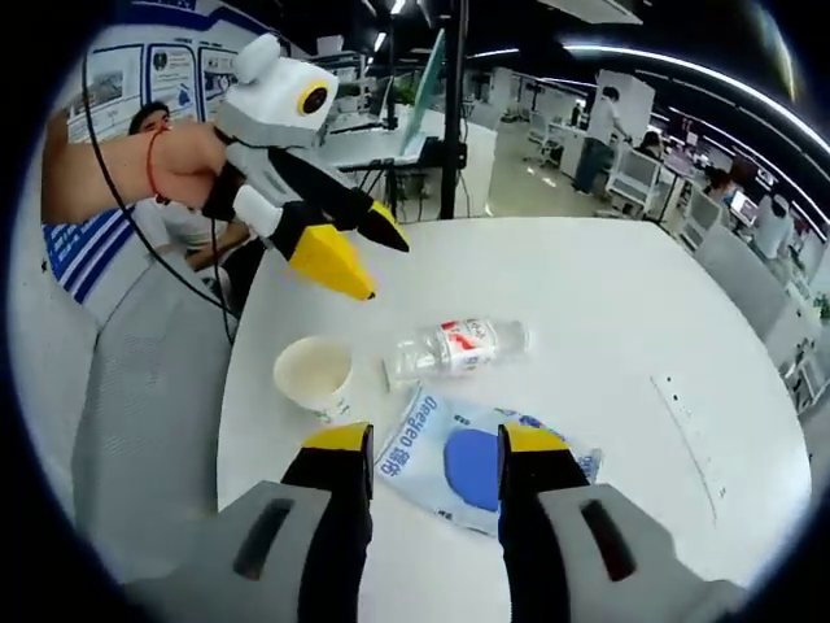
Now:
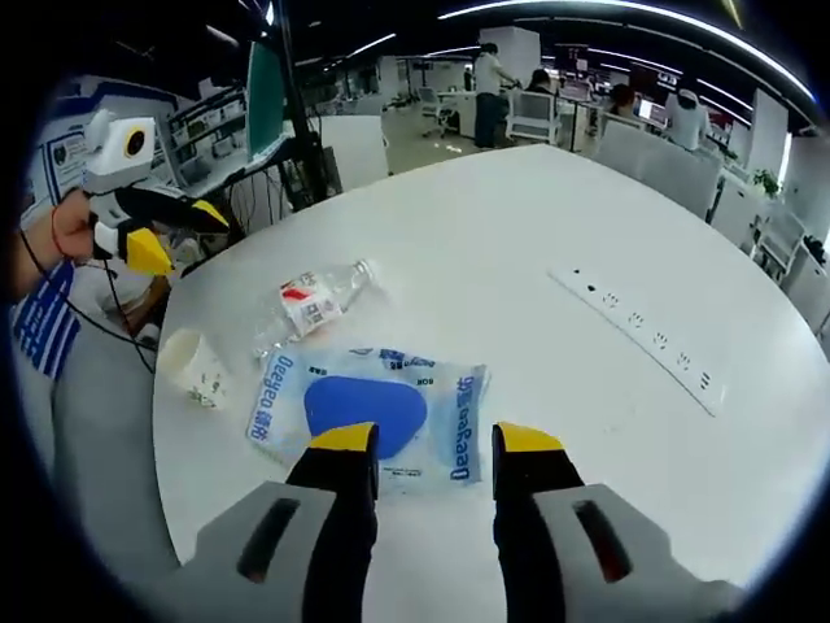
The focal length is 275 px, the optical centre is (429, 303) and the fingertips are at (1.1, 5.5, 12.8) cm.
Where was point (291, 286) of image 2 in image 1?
[455, 329]
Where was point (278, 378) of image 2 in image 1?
[421, 418]
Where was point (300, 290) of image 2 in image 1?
[466, 338]
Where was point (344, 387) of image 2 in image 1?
[482, 441]
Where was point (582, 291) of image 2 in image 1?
[669, 399]
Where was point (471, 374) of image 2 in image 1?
[589, 454]
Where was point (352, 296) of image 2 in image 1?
[504, 353]
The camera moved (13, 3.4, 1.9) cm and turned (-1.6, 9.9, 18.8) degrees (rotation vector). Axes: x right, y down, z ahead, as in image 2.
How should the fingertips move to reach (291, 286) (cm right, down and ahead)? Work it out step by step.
Same point in image 1: (455, 329)
Lens distortion: too large to triangulate
Depth ≈ 26.0 cm
Right of the camera ≈ -14.4 cm
Down from the camera ≈ -1.8 cm
Offset = (right, down, depth) − fingertips = (-14.4, -1.8, 26.0) − (1.1, 5.5, 12.8) = (-15.5, -7.3, 13.2) cm
Between the fingers? no
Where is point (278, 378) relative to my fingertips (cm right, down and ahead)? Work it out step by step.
Same point in image 1: (421, 418)
Lens distortion: too large to triangulate
Depth ≈ 22.6 cm
Right of the camera ≈ -14.4 cm
Down from the camera ≈ 7.1 cm
Offset = (right, down, depth) − fingertips = (-14.4, 7.1, 22.6) − (1.1, 5.5, 12.8) = (-15.5, 1.6, 9.8) cm
Between the fingers? no
